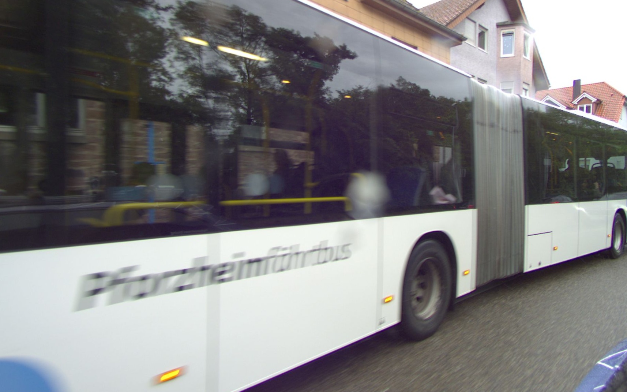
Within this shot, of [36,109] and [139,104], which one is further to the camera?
[139,104]

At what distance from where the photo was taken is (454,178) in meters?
4.18

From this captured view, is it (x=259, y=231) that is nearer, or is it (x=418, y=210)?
(x=418, y=210)

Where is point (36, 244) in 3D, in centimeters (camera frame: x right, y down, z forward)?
(-264, 44, 351)

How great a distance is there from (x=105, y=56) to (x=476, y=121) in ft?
12.4

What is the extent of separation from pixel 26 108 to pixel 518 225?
5.80m

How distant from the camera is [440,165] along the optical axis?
12.0 ft

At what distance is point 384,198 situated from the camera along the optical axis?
10.3 feet

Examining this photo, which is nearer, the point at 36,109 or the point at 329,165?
the point at 36,109

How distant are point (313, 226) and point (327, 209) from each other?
51cm

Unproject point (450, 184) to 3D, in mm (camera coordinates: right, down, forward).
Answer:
(1593, -133, 4204)

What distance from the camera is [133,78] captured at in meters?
3.57

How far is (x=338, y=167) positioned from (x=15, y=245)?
3.98 meters

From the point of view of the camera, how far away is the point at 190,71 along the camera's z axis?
2.75 m

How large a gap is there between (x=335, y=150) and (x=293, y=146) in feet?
3.07

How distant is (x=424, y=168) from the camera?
3.56 m

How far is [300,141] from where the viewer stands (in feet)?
18.0

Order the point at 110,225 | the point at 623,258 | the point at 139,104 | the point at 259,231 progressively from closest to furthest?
the point at 110,225 → the point at 139,104 → the point at 259,231 → the point at 623,258

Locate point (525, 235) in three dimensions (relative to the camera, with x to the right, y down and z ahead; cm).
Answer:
(295, 53, 504)

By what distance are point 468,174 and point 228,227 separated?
3.04 metres

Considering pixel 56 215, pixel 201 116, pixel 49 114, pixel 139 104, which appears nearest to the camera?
pixel 49 114

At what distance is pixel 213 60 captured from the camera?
2.00 metres

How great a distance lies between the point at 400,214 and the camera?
10.4 feet
